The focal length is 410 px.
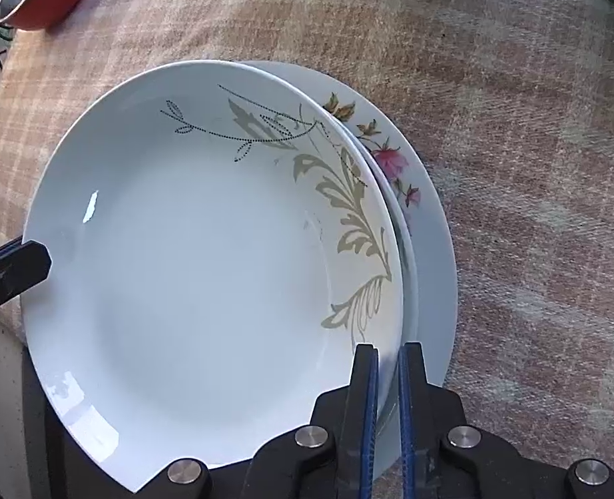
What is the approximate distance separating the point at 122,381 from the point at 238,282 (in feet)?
0.26

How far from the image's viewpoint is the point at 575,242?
0.14 m

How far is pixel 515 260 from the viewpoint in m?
0.15

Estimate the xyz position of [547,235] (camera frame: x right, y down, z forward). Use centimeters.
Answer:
(9.7, -0.6, 14.7)

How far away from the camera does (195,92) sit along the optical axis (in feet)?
0.49

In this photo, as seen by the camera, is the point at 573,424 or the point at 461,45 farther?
the point at 461,45

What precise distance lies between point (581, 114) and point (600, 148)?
17mm

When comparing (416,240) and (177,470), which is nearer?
(177,470)

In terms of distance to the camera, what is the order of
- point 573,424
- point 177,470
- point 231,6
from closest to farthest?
point 177,470 < point 573,424 < point 231,6

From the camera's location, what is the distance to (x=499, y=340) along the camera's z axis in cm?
15.1

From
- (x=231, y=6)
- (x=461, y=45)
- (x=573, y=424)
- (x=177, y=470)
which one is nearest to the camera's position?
(x=177, y=470)

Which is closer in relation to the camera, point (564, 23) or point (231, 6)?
point (564, 23)

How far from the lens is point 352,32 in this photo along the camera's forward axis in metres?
0.18

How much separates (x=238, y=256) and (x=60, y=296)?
0.10 meters

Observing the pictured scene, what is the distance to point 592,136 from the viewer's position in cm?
14.0

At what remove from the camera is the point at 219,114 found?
0.499 feet

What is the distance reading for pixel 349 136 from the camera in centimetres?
12.4

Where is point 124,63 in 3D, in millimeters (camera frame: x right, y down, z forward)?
(-129, -122, 239)

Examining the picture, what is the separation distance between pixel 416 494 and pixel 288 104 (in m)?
0.12

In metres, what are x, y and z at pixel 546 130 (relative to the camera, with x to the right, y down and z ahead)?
(0.100, -0.052, 0.148)

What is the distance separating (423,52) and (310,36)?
58mm

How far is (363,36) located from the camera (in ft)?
0.58

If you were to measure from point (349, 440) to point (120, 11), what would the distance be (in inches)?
12.31
